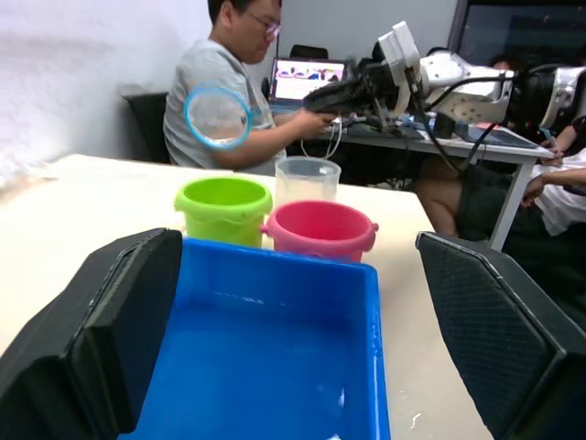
Prompt: What's the depth of the surface at (169, 283) in this frame (centimeters)? Leave out the unit.
Response: 9

Prompt: Say the depth of the surface at (54, 46). Report lengths in centimeters. Leave out the unit.
Response: 73

Prompt: Not the pixel distance, the real one: how far is the surface at (169, 283) from the surface at (288, 208) (centimeters)? Leave out the unit.
Response: 32

Prompt: For this photo, is the surface at (50, 100) or the surface at (199, 220) closer to the camera?
Response: surface at (199, 220)

Prompt: What depth does the camera see the surface at (288, 208) at (centimeters)? Leave out the unit.
Response: 41

Prompt: How far back from the lens is the surface at (45, 134) (centimeters)? Leave out the unit.
Response: 73

Prompt: How much distance separates the camera from the surface at (557, 120) (centimeters)? Leave out the unit.
Response: 37

Prompt: In the actual world, the surface at (199, 220) is how far from the surface at (557, 120) (centimeters)? Leave out the unit.
Response: 39

